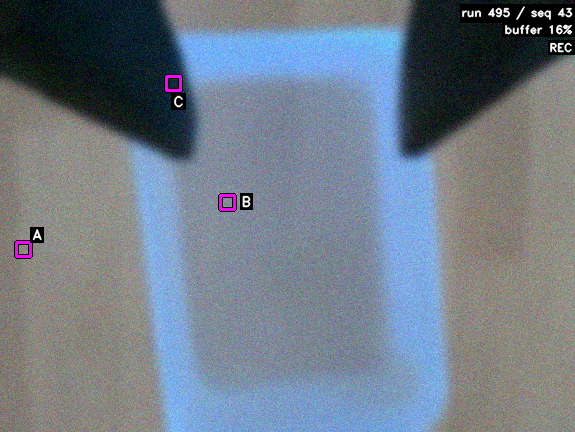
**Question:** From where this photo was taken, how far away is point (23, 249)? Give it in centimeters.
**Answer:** 27.8

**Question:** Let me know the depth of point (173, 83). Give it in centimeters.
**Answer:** 10.1

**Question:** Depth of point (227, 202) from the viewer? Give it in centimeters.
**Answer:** 28.8

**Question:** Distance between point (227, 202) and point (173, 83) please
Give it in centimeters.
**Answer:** 18.8

